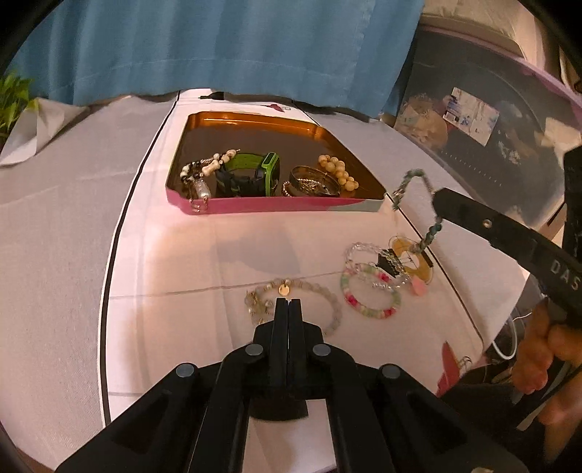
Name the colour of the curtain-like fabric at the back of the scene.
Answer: Blue
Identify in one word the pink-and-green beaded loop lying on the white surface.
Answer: Bracelet
Please tell me the depth of pixel (x=192, y=191) as seen from the camera. Report lengths in metres.
Answer: 0.191 m
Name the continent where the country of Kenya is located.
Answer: Africa
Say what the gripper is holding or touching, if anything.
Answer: A dark beaded strand is at the tip of the gripper's right finger.
Estimate the camera's range to the green watch at (x=267, y=171). Report lengths in metres.
Answer: 0.186 m
